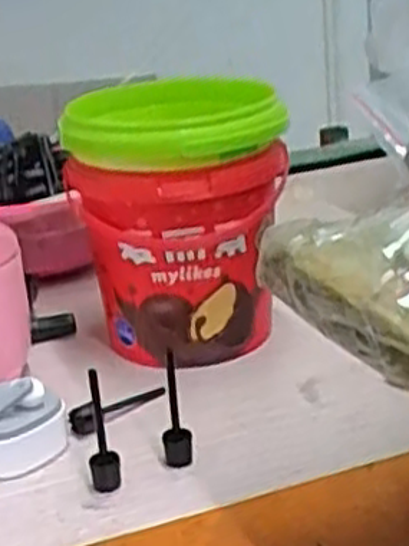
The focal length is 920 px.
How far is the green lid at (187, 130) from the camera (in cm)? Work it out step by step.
Edges: (58, 133), (289, 115)
Actual size ~ 13.8 cm
Apparent size = sqrt((289 - 58)**2 + (133 - 115)**2) = 232 px
Distance from the camera = focal length * actual size / apparent size = 920 * 13.8 / 232 = 54.7 cm
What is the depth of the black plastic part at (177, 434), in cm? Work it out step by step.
Edges: (172, 351), (172, 468)
Actual size ~ 5.9 cm
Apparent size = 468 - 351 = 117 px
Distance from the camera = focal length * actual size / apparent size = 920 * 5.9 / 117 = 46.4 cm
